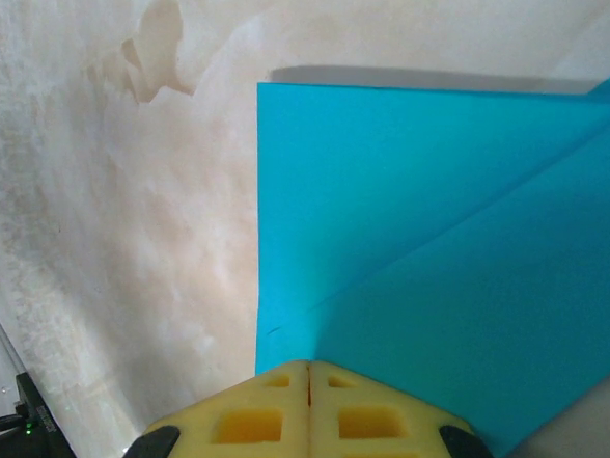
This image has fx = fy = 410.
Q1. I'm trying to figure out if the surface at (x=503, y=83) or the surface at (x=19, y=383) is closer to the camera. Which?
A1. The surface at (x=503, y=83)

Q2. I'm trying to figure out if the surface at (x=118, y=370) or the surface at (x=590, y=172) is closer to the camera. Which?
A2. The surface at (x=590, y=172)

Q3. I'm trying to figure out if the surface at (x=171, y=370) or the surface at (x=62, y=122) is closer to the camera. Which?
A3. The surface at (x=171, y=370)

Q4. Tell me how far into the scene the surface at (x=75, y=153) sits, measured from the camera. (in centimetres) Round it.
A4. 19 cm

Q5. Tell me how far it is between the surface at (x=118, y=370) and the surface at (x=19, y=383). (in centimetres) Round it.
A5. 32 cm

